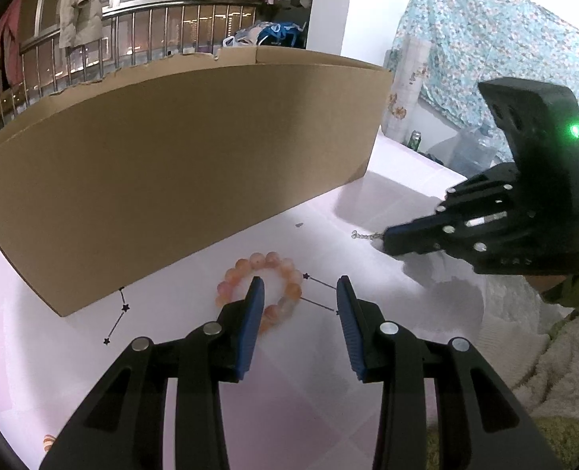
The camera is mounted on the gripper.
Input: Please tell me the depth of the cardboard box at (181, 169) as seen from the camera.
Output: about 4.3 inches
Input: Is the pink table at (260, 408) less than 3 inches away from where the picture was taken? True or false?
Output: false
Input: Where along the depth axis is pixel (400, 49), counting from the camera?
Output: about 44.0 inches
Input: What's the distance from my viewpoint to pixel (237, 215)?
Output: about 6.1 inches
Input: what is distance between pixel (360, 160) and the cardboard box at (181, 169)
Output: about 6.4 inches
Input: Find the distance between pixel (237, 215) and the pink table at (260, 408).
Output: about 4.5 inches
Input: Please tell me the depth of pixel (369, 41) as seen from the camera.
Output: about 41.4 inches
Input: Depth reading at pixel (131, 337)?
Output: about 4.1 inches
